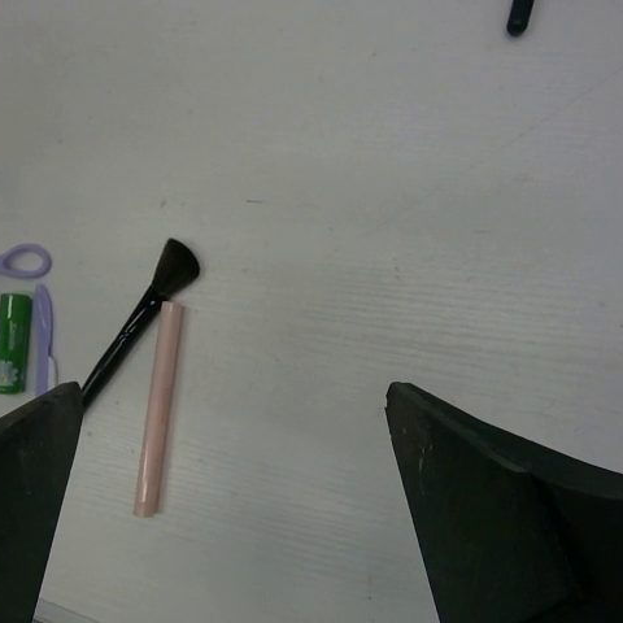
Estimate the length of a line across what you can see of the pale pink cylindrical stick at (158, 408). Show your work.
Real size ≈ 12.7 cm
Edge pixels: (145, 515), (172, 303)
Apparent size = √((172 - 145)² + (515 - 303)²) = 214 px
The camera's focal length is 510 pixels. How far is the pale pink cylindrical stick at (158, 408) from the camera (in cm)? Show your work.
Depth = focal length · real size / apparent size = 510 · 12.7 / 214 = 30.3 cm
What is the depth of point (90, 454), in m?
0.326
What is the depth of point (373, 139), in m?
0.300
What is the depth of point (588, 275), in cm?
25.5
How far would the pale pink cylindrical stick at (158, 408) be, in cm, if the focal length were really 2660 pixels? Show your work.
Depth = focal length · real size / apparent size = 2660 · 12.7 / 214 = 157.9 cm
